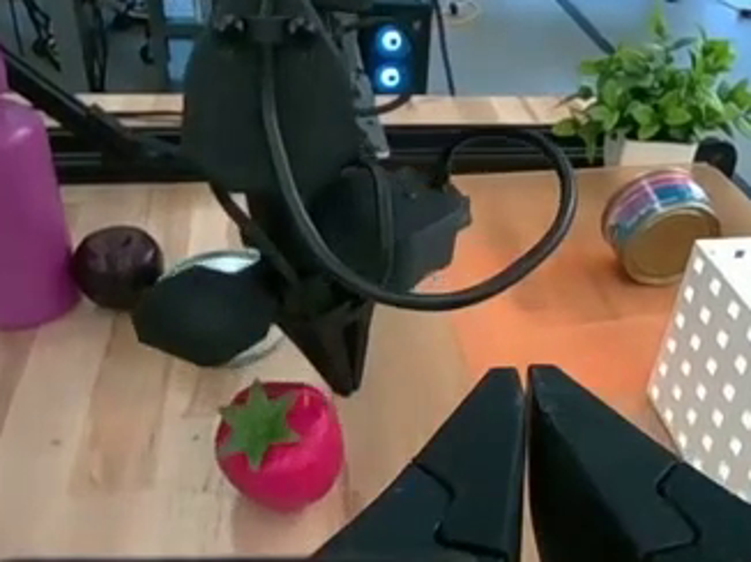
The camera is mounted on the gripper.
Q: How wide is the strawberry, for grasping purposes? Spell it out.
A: sixty-two millimetres
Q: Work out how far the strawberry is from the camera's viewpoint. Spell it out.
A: three hundred sixty-one millimetres
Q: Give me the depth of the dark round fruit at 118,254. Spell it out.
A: four hundred ninety-two millimetres
